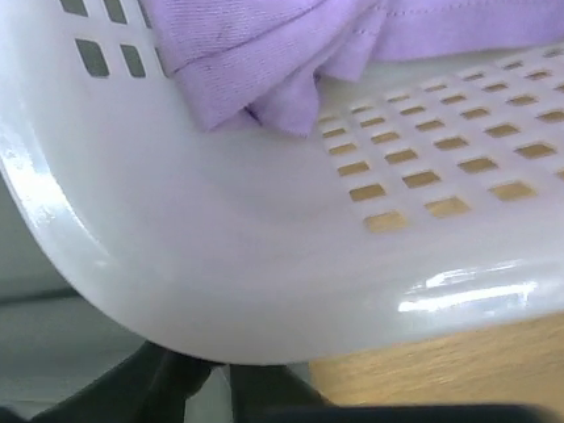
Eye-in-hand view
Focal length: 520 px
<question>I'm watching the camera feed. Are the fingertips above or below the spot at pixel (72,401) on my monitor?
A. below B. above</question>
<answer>B</answer>
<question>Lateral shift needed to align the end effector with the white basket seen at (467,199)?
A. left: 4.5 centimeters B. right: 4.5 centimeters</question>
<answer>B</answer>
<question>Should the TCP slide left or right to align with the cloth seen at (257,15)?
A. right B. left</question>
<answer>A</answer>
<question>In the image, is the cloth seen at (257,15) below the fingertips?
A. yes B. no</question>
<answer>B</answer>
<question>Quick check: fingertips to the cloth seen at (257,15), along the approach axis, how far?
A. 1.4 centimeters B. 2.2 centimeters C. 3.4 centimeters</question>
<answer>C</answer>
